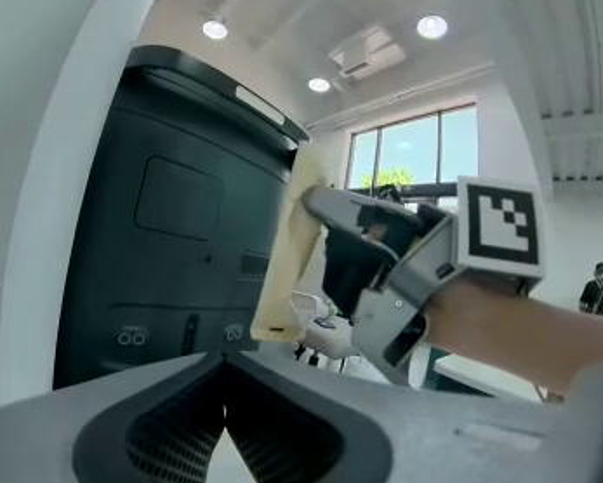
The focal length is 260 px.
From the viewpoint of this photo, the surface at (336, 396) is 7.1 cm away.
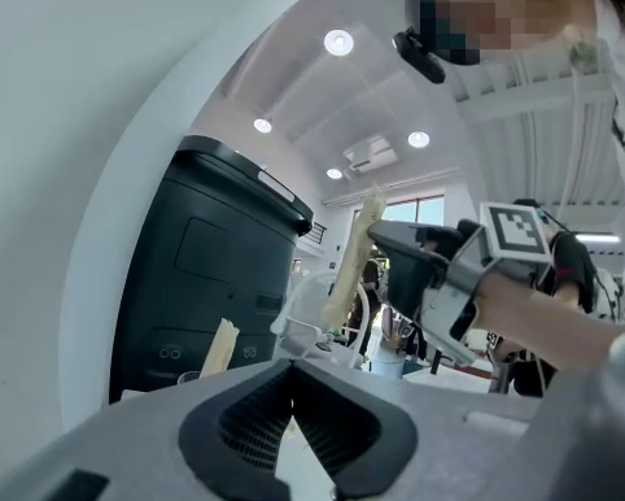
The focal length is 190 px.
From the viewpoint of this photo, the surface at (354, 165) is 545.9 cm away.
